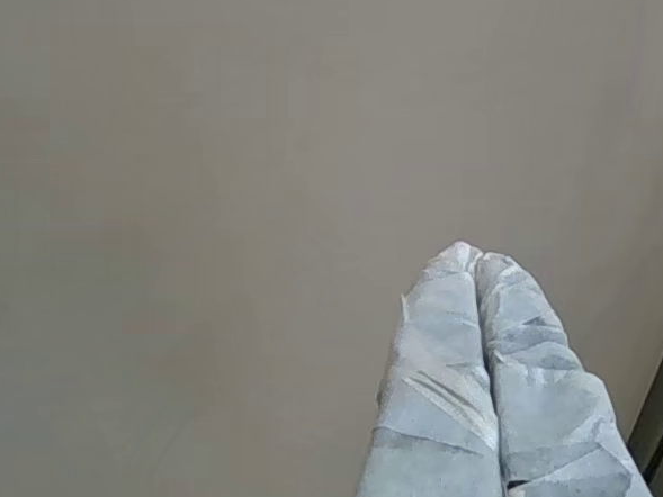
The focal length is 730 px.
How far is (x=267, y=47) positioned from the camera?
0.716ft

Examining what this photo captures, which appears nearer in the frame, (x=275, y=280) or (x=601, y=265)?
(x=275, y=280)

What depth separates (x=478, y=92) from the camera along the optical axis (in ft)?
0.945

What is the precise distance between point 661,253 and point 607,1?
11.28 inches

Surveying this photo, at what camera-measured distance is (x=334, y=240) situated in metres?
0.282

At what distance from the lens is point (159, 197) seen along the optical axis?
0.222 m

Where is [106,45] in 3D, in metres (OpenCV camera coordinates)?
(-0.053, -0.048, 0.189)

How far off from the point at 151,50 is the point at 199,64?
0.048 feet

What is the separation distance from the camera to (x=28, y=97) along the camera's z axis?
18.4 cm

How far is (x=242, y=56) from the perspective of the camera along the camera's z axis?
21.4 centimetres

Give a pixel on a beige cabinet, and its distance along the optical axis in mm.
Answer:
[141, 183], 215 mm

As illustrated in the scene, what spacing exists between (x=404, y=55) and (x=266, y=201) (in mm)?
68

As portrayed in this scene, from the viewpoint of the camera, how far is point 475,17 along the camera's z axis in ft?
0.867

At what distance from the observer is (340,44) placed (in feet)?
0.769

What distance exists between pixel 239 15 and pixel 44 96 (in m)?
0.055

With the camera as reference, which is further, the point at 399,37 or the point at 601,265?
the point at 601,265

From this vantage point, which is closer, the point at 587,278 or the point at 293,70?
the point at 293,70

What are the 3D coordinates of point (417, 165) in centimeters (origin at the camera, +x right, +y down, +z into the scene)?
(3.4, -3.2, 28.9)
